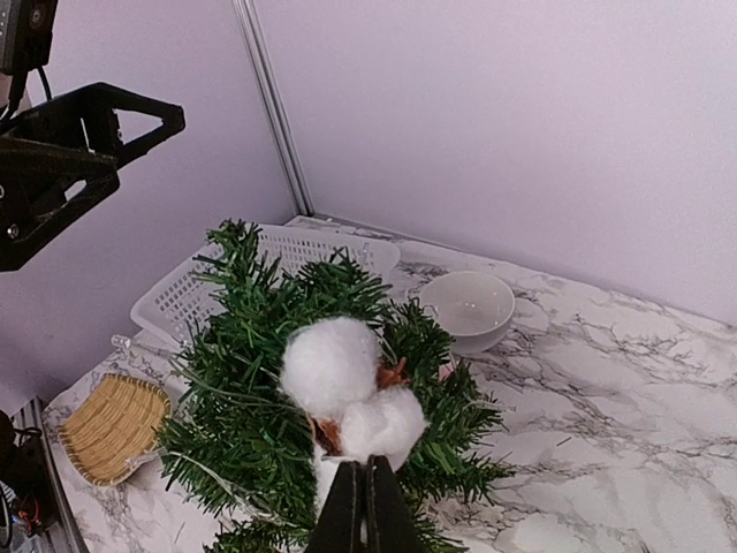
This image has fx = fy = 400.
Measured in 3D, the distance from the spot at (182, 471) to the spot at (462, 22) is 561 millimetres.
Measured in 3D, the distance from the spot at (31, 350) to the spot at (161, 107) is 636 millimetres.
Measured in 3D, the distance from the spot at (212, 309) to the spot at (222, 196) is 265 millimetres.
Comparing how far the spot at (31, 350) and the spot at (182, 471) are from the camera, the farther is the spot at (31, 350).
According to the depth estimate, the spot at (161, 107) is 216 millimetres from the camera.
